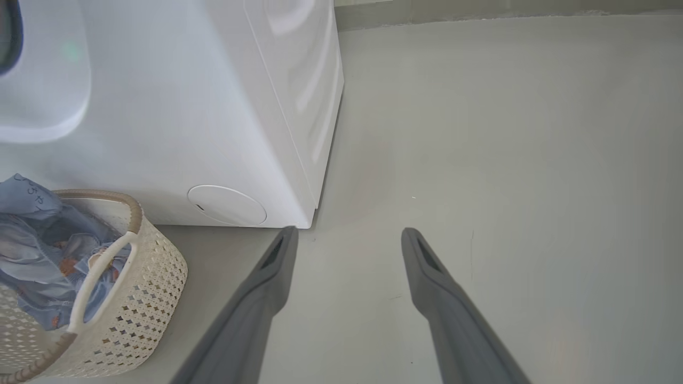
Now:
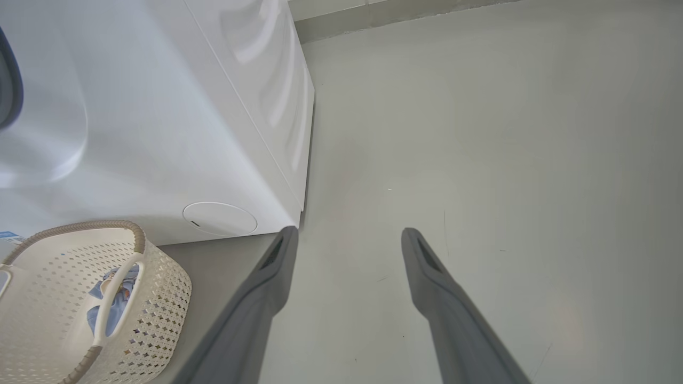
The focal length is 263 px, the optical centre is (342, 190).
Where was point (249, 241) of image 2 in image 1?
[254, 234]
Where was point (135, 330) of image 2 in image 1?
[118, 318]
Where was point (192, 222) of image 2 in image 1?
[196, 204]
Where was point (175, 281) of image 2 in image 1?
[170, 267]
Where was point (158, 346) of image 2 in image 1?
[141, 337]
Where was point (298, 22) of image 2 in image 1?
[337, 7]
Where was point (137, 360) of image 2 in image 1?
[117, 350]
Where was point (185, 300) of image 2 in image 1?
[179, 288]
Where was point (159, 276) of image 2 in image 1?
[153, 260]
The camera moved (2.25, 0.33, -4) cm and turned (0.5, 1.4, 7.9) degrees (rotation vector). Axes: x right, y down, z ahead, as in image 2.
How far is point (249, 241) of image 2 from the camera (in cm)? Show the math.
Same point in image 1: (254, 234)
Lens distortion: small
Without the rotation = (254, 234) rotated by (-0.5, -1.4, -7.9) degrees = (254, 249)
Disparity in y = 249 - 241 = 8 px, too small to triangulate
Estimated depth ≈ 45.8 cm
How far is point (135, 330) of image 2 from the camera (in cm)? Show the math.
Same point in image 1: (118, 318)
Lens distortion: too large to triangulate
Estimated depth ≈ 30.9 cm
